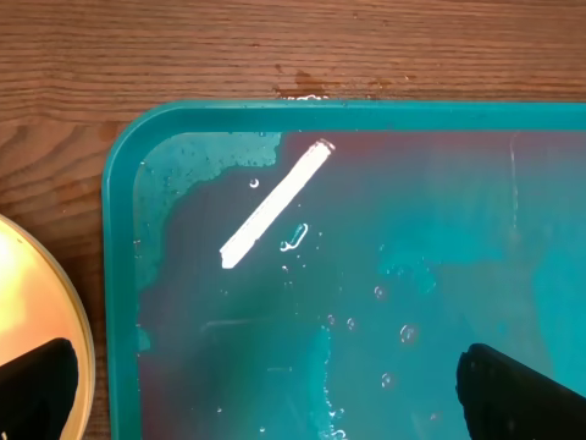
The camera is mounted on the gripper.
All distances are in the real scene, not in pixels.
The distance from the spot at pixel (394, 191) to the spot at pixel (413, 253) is 4.2 centimeters.
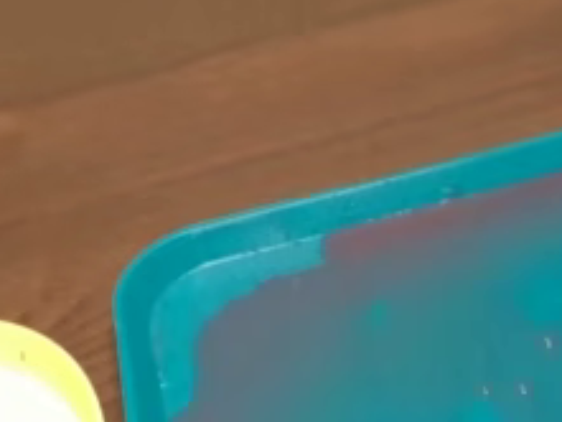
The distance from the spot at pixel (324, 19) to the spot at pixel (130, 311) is 35.0 centimeters.
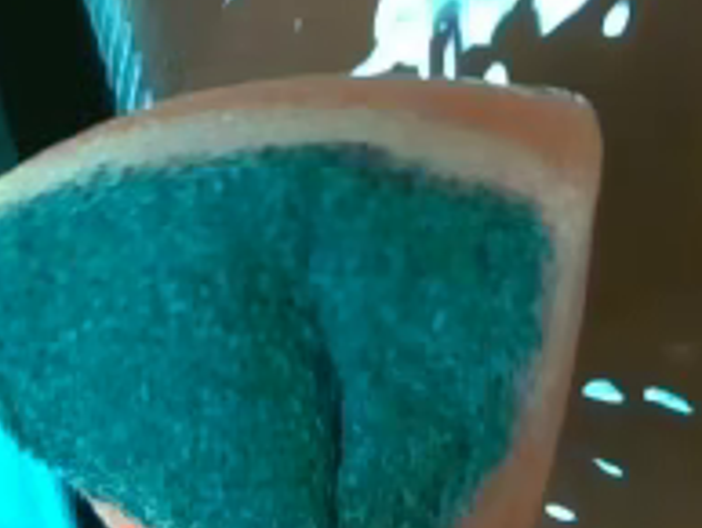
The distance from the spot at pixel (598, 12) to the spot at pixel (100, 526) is 15.0 centimeters.
